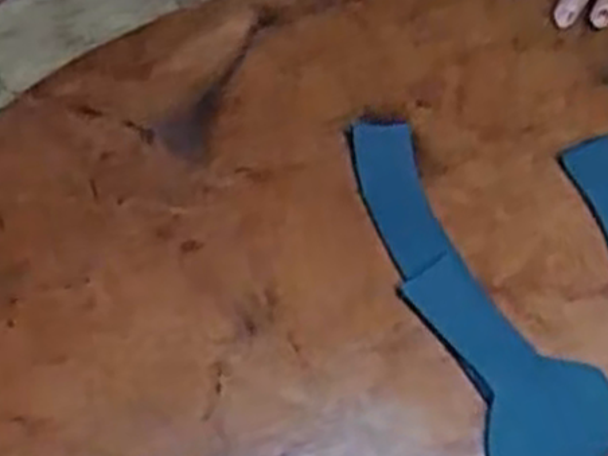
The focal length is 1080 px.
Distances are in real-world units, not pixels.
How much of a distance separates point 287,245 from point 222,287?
42 mm

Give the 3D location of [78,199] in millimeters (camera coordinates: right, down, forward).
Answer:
(-119, -15, 563)

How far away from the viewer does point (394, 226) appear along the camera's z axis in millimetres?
575

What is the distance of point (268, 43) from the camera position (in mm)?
633

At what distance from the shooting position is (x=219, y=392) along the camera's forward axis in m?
0.53

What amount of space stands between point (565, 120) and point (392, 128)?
0.10 metres

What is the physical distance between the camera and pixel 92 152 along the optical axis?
576mm

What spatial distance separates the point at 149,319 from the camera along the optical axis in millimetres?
540

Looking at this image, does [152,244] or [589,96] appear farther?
[589,96]

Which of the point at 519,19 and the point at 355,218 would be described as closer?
the point at 355,218

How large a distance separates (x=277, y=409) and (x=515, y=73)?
24.6 centimetres

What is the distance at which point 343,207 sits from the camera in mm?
582

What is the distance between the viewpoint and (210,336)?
21.22 inches

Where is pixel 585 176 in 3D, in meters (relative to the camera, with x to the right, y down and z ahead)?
(0.151, -0.027, 0.596)

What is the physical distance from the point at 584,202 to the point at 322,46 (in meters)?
0.17

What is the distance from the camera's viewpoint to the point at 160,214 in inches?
22.51

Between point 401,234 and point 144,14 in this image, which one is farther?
point 144,14

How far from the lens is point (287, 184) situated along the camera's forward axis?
1.927 feet

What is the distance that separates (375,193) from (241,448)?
159 millimetres

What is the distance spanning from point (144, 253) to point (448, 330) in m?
0.16

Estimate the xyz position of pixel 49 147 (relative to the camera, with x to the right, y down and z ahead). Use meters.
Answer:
(-0.137, -0.043, 0.573)
